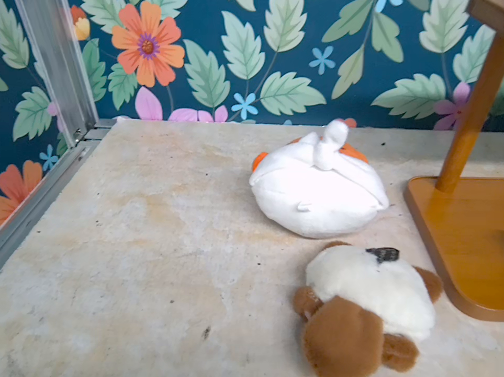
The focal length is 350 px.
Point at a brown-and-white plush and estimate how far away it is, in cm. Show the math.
Location: (365, 299)
Endpoints: (357, 247), (382, 364)
Span in the image = √((382 - 357)² + (364 - 247)²) = 120 px
Actual span ≈ 6.9 cm
Distance = focal length · actual span / span in the image = 350 · 6.9 / 120 = 20.1 cm
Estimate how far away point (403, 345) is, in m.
0.19
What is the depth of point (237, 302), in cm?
24.1
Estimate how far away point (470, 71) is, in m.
0.38
